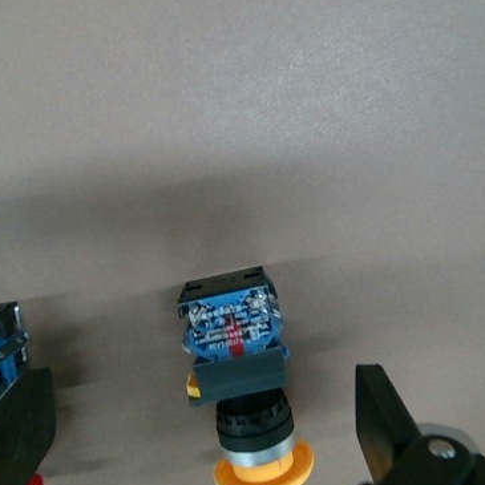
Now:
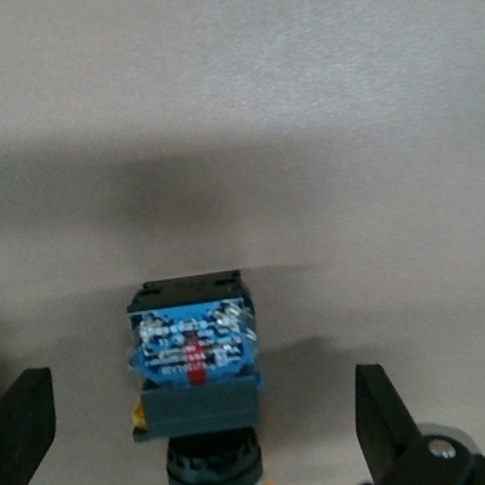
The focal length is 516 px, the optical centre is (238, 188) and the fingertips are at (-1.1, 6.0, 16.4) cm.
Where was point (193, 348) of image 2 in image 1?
[232, 327]
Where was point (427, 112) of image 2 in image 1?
[402, 126]
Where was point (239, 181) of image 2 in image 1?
[257, 195]
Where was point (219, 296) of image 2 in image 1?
[249, 285]
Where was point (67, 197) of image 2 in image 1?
[118, 218]
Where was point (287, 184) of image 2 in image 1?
[295, 193]
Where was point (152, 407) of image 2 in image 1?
[202, 377]
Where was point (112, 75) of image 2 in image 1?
[148, 118]
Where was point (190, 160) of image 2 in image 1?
[215, 181]
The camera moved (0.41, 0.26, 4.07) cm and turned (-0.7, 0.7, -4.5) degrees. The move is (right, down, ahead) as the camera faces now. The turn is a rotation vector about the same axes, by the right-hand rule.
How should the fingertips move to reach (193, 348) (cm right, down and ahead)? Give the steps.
Match in image 1: (232, 327)
Lens distortion: small
Without the rotation = (232, 327) rotated by (0.7, -0.7, 4.5) degrees = (215, 319)
Disparity in y = 319 - 348 = -29 px
Pixels from centre = 319 - 188 = 131 px
Depth = (focal length × move down - pixels from centre × move ahead) / disparity = (516 × 0.26 - 131 × 4.07) / (-29) = (134.16 - 533.17) / (-29) = -399.01 / (-29) = 13.8 cm
Right of the camera = (x - centre x) × depth / focal length = (193 - 238) × 13.8 / 516 = -1.2 cm
Down from the camera = (y - centre y) × depth / focal length = (348 - 188) × 13.8 / 516 = 4.3 cm
Offset = (right, down, depth) - fingertips = (-1.2, 4.3, 13.8) - (-1.1, 6.0, 16.4) = (-0.1, -1.7, -2.6) cm
Between the fingers? no
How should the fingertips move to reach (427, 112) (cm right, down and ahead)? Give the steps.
Match in image 1: (402, 126)
Lens distortion: small
Without the rotation = (402, 126) rotated by (0.7, -0.7, 4.5) degrees = (400, 133)
Disparity in x = 400 - 427 = -27 px
Pixels from centre = 400 - 238 = 162 px
Depth = (focal length × move right - pixels from centre × move ahead) / disparity = (516 × 0.41 - 162 × 4.07) / (-27) = (211.56 - 659.34) / (-27) = -447.78 / (-27) = 16.6 cm
Right of the camera = (x - centre x) × depth / focal length = (427 - 238) × 16.6 / 516 = 6.1 cm
Down from the camera = (y - centre y) × depth / focal length = (112 - 188) × 16.6 / 516 = -2.4 cm
Offset = (right, down, depth) - fingertips = (6.1, -2.4, 16.6) - (-1.1, 6.0, 16.4) = (7.2, -8.4, 0.2) cm
Between the fingers? no
